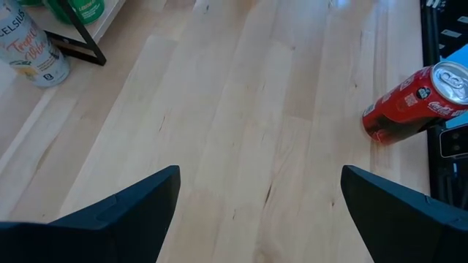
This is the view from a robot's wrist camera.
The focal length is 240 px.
> my fingertips and the red Coca-Cola can seen at 426,101, less than 50 centimeters apart? (Y/N)
Y
> Please estimate the fingertips' distance from the green can seen at 86,14. I need it in centimetres.
31.9 centimeters
> In the direction the gripper is pointing, how far off is the white can seen at 30,53? I need it in centimetres.
18.9 centimeters
> How far left/right must the TCP travel to sit in line with the white can seen at 30,53? I need it in centimetres.
left by 24.9 centimeters
